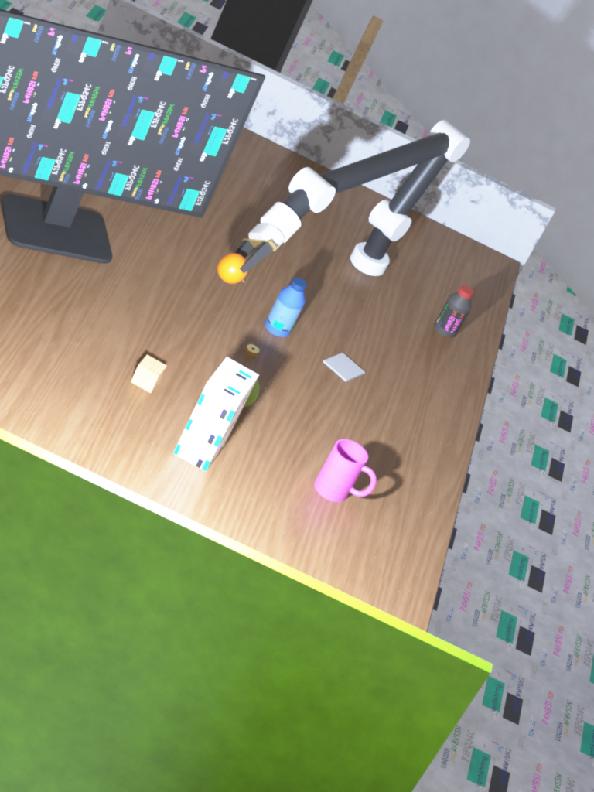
distance between the box at column 216, row 414 and the mug at column 343, row 472: 0.27 meters.
the mug at column 343, row 472 distance from viewpoint: 3.53 meters.
d(the bottle at column 286, row 308, the gear at column 251, row 351): 0.13 meters.
